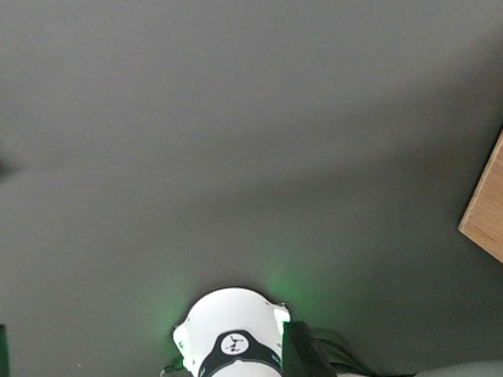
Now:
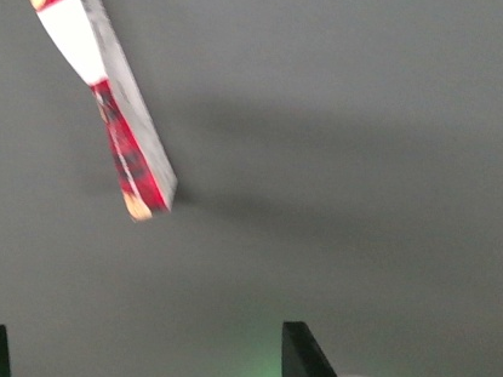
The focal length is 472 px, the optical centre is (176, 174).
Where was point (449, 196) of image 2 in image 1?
[203, 79]
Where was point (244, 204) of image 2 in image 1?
[58, 153]
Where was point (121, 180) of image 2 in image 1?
out of view
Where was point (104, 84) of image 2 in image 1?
out of view
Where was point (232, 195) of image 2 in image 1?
[45, 150]
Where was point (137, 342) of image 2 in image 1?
[44, 309]
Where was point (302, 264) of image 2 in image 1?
[130, 183]
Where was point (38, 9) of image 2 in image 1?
out of view
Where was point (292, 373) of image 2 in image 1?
on the gripper
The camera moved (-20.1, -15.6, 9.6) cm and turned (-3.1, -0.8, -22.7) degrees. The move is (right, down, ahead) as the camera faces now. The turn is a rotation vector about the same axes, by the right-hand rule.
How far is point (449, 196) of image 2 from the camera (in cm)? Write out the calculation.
Match in image 1: (203, 79)
Lens distortion: small
Corrected for the turn = (203, 79) rotated by (3.1, 0.8, 22.7) degrees = (250, 72)
Disparity in x = 250 - 449 = -199 px
Pixels from centre = 250 - 176 = 74 px
Depth = (focal length × move right - pixels from centre × move ahead) / disparity = (472 × (-20.1) - 74 × 9.6) / (-199) = (-9487.2 - 710.4) / (-199) = -10197.6 / (-199) = 51.2 cm
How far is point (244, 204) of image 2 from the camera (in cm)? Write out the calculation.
Match in image 1: (58, 153)
Lens distortion: small
Corrected for the turn = (58, 153) rotated by (3.1, 0.8, 22.7) degrees = (86, 85)
Disparity in x = 86 - 244 = -158 px
Pixels from centre = 86 - 176 = -90 px
Depth = (focal length × move right - pixels from centre × move ahead) / disparity = (472 × (-20.1) - (-90) × 9.6) / (-158) = (-9487.2 - (-864)) / (-158) = -8623.2 / (-158) = 54.6 cm
